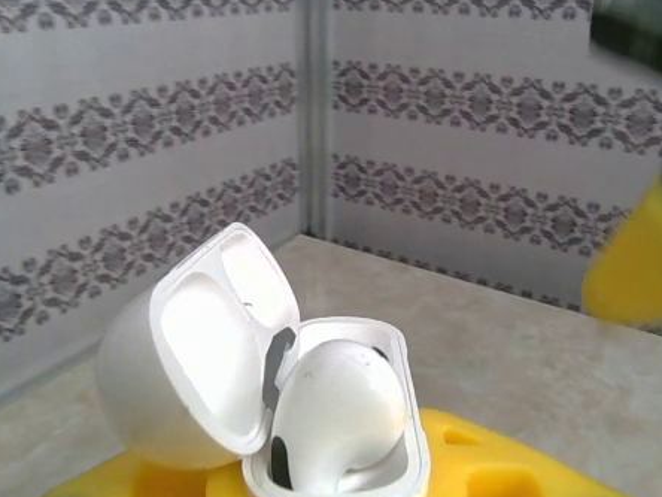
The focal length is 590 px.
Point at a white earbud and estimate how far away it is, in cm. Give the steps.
Position in the image: (340, 415)
Opposite edges: (276, 406), (401, 431)
Apparent size = sqrt((401 - 276)^2 + (431 - 406)^2) = 127 px
Actual size: about 1.5 cm
Distance from the camera = focal length * actual size / apparent size = 590 * 1.5 / 127 = 7.0 cm
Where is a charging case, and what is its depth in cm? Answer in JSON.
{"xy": [199, 357], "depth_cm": 6.6}
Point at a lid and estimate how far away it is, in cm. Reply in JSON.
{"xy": [221, 312], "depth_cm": 7.8}
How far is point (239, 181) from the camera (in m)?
0.76
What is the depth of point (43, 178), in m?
0.54
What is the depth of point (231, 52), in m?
0.70
